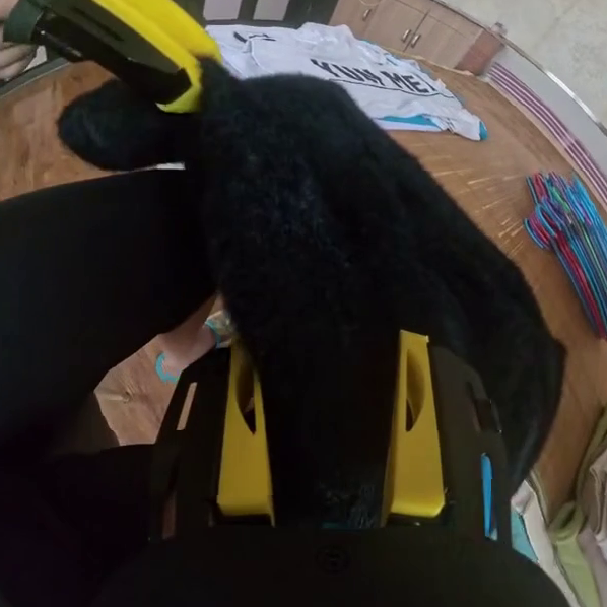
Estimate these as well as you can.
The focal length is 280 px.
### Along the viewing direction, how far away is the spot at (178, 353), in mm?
624 mm

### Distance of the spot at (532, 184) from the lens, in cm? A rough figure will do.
56 cm

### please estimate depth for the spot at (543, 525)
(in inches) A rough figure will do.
8 in

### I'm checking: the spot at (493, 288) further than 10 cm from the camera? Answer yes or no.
yes

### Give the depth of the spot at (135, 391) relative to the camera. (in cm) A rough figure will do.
68 cm

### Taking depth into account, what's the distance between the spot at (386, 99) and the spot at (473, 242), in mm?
417 mm

